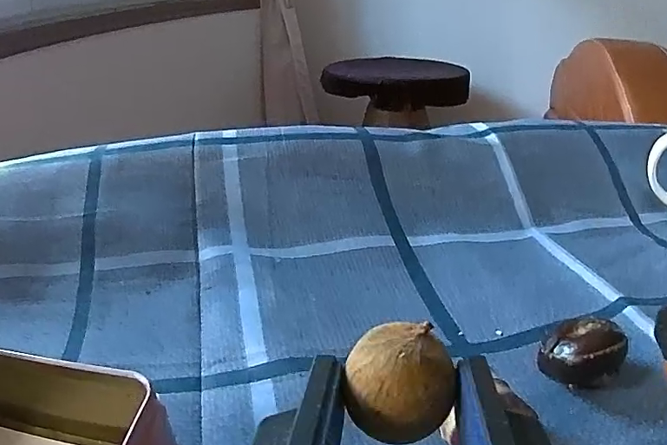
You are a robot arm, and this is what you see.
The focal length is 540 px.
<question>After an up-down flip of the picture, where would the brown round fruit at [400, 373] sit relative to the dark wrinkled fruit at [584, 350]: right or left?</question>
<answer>left</answer>
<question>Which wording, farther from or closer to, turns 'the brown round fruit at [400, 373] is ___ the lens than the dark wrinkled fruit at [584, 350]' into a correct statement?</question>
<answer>closer to</answer>
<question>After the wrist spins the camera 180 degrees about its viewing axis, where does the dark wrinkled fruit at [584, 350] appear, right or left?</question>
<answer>left</answer>
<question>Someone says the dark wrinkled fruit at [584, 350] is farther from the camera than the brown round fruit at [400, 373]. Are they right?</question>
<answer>yes</answer>
